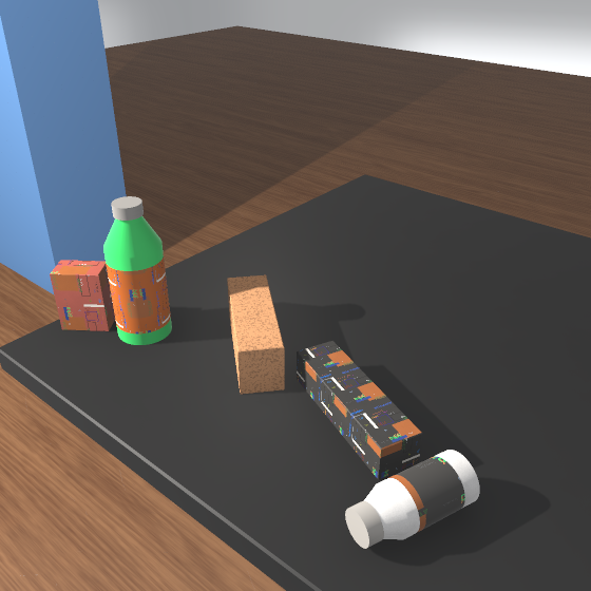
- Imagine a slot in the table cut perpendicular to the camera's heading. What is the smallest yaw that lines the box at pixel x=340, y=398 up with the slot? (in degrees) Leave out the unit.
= 63
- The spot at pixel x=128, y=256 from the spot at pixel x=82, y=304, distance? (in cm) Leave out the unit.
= 10.1
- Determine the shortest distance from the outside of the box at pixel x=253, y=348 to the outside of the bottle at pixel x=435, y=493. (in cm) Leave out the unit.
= 16.2
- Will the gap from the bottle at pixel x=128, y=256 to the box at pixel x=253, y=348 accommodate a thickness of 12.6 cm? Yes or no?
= No
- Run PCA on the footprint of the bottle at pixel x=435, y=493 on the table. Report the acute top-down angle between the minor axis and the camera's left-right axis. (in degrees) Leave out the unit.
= 60
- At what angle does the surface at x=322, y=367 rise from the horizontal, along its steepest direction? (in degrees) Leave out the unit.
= 0
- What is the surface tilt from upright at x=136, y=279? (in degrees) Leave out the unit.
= 0
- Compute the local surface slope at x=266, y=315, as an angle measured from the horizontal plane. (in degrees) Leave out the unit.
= 0
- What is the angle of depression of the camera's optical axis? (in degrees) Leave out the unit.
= 31
